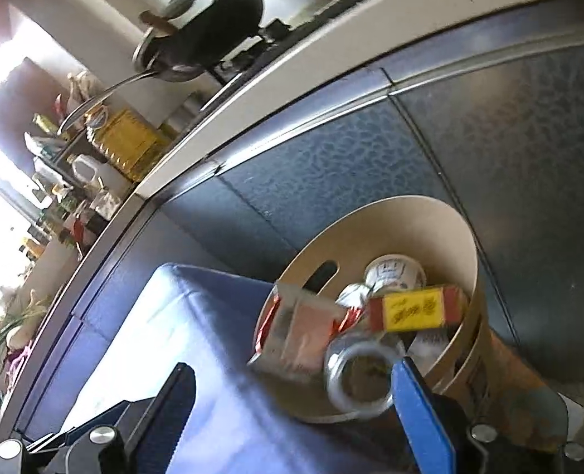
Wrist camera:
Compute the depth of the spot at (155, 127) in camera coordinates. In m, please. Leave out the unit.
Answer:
1.076
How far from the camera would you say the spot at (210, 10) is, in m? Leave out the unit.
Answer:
0.517
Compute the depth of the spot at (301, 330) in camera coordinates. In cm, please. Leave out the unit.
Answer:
28.0
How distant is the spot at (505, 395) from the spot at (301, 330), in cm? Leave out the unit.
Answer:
23.9
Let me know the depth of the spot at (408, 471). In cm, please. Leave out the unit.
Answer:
17.7
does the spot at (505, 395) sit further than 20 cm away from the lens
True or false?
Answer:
true
